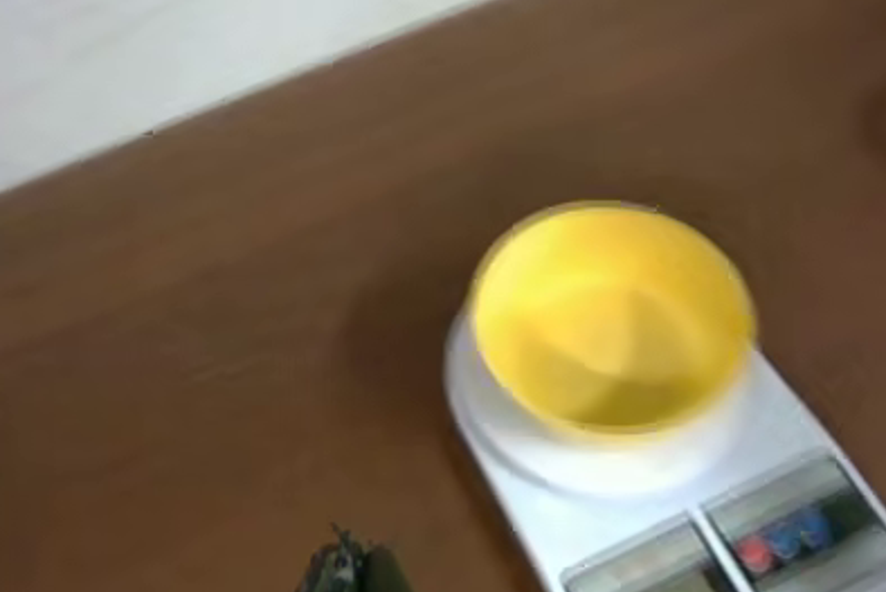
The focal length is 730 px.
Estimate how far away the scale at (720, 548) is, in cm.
35.7
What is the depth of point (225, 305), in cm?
46.7
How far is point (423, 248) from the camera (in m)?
0.466
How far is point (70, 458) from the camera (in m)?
0.425
